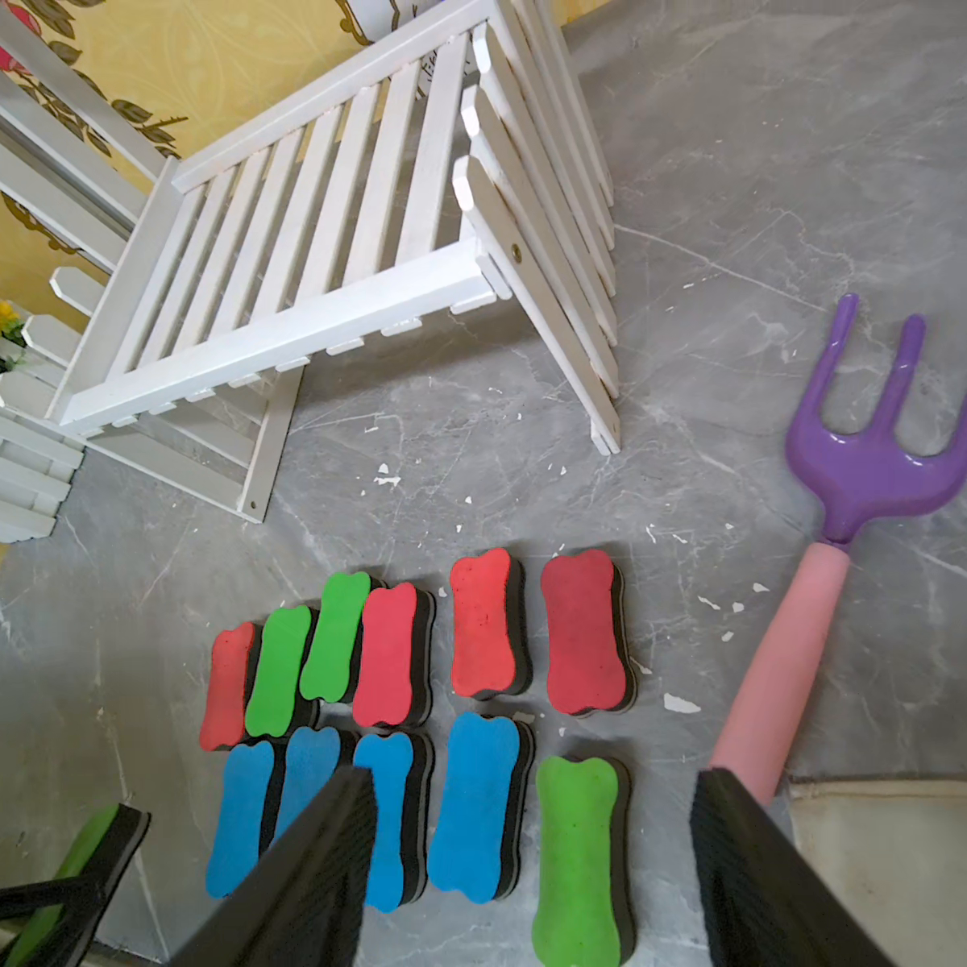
When the green eraser located at (583, 924) and the blue eraser located at (471, 844) are compared by camera distance, the farther is the blue eraser.
A gripper closing on the blue eraser located at (471, 844) needs an opening of about 3.7cm.
From where the picture was taken, the purple rake located at (869, 481) is about 23.7cm away.
